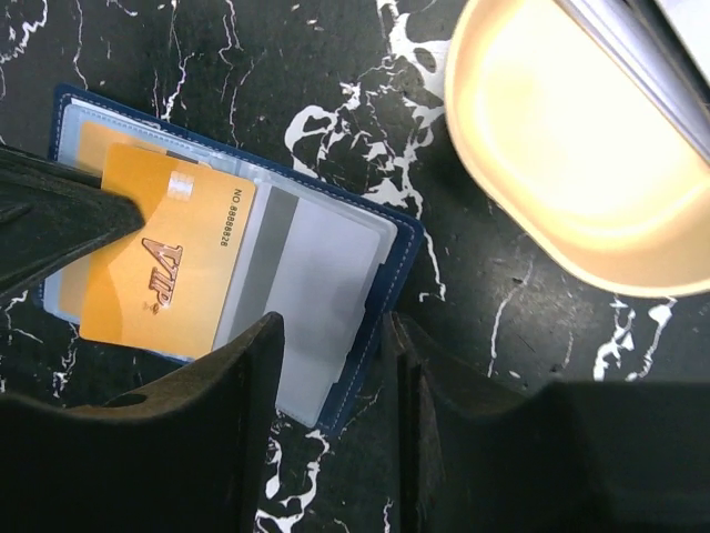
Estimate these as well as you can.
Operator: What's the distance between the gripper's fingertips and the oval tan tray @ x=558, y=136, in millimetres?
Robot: 98
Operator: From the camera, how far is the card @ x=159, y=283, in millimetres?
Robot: 180
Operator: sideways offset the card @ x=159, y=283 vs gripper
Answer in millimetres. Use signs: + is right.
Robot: -73
